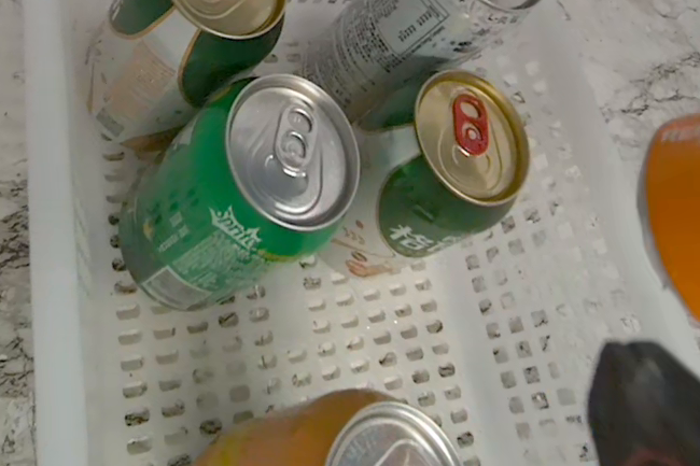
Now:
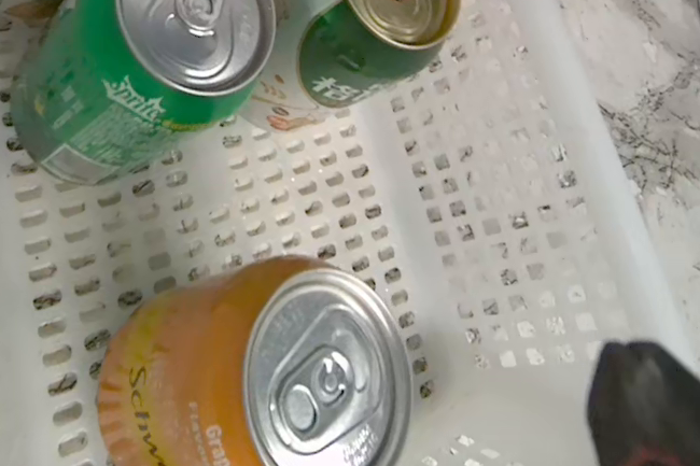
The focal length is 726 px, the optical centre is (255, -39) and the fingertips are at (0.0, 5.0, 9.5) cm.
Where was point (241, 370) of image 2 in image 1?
out of view
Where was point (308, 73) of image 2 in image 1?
[386, 221]
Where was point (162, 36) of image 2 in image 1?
[261, 173]
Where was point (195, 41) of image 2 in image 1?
[288, 180]
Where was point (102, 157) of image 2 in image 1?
[199, 281]
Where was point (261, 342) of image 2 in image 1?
[337, 464]
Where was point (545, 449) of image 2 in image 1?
out of view
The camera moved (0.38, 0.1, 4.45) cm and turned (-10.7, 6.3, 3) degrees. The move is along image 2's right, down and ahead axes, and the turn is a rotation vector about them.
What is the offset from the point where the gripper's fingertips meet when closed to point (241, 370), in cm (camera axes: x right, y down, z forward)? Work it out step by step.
In image 1: out of view, so can't triangulate
Depth ~ 18.7 cm
Right of the camera ~ -0.4 cm
Down from the camera ~ 9.9 cm
From the fingertips = (right, down, depth) - fingertips = (-0.4, 9.9, 18.7) - (0.0, 5.0, 9.5) = (-0.4, 4.9, 9.2) cm
Between the fingers? no
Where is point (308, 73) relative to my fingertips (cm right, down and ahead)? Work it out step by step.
In image 1: (386, 221)
Lens distortion: small
With the camera's turn undone = (386, 221) rotated by (10.7, -6.3, -3) degrees = (310, 69)
Shift in y = 69 - 73 = -4 px, too small to triangulate
Depth ~ 27.9 cm
Right of the camera ~ 2.0 cm
Down from the camera ~ 4.0 cm
From the fingertips = (right, down, depth) - fingertips = (2.0, 4.0, 27.9) - (0.0, 5.0, 9.5) = (2.0, -1.0, 18.4) cm
Between the fingers? no
